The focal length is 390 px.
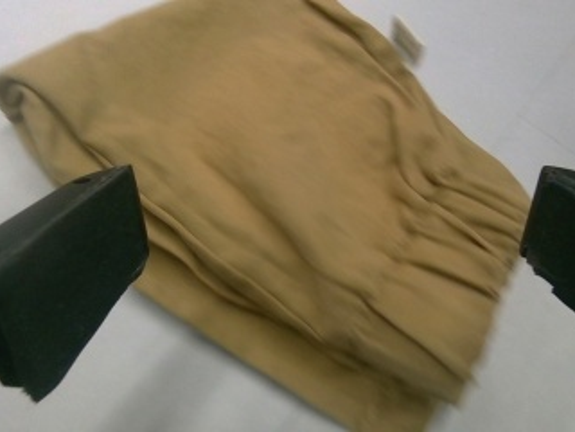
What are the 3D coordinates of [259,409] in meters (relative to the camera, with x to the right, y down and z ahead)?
(-0.010, 0.069, 0.139)

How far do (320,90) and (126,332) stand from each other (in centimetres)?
14.0

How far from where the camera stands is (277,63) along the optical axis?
0.670ft

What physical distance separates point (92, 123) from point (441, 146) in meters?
0.154

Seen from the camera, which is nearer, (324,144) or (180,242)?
(180,242)

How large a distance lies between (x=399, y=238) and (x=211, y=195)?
0.075m

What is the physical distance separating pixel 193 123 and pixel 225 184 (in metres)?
0.037

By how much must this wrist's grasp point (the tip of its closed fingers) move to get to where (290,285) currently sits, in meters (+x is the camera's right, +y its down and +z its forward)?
(-0.009, 0.029, 0.033)

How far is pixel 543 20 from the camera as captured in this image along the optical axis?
1.002ft

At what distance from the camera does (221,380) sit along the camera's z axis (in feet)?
0.466

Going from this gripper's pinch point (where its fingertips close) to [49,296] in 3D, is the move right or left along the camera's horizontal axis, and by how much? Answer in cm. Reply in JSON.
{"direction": "left", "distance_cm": 4.7}

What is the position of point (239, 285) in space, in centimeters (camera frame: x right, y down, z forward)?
(-1.7, 2.5, 14.4)

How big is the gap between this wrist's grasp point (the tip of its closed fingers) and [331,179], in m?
0.060

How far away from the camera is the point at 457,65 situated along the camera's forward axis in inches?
10.07

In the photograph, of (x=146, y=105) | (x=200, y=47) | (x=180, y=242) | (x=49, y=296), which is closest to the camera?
(x=49, y=296)

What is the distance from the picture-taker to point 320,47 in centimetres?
21.6

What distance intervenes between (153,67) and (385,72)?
4.68 inches

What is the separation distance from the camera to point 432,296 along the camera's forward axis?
0.127 meters

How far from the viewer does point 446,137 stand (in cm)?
19.4

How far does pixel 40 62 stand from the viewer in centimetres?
16.4

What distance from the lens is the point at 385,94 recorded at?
0.199 meters

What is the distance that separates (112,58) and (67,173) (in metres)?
0.058

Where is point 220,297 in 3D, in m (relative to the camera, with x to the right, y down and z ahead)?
(-0.026, 0.031, 0.151)

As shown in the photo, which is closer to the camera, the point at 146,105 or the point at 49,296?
the point at 49,296

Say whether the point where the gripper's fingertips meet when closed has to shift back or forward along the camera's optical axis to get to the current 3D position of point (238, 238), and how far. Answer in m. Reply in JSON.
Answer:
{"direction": "forward", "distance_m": 0.039}

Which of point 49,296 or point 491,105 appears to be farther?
point 491,105

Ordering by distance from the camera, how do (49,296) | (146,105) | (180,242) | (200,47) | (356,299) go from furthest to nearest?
(200,47) → (146,105) → (180,242) → (356,299) → (49,296)
